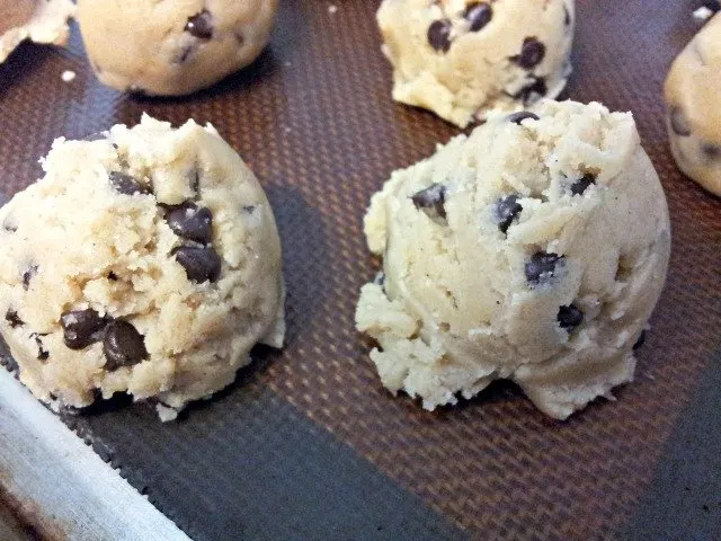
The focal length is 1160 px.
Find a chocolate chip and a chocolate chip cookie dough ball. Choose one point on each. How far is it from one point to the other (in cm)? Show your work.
Chocolate chip: at (123, 345), depth ≈ 18.3 cm
Chocolate chip cookie dough ball: at (518, 260), depth ≈ 17.7 cm
Gap in the image plane ≈ 6.3 cm
Depth gap = 18.3 - 17.7 = 0.6 cm
Distance = √(gap in the image plane² + depth gap²) = √(6.3² + 0.6²) = 6.3 cm
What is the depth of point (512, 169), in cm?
17.9
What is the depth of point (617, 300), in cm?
18.6
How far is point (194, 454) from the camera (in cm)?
19.1
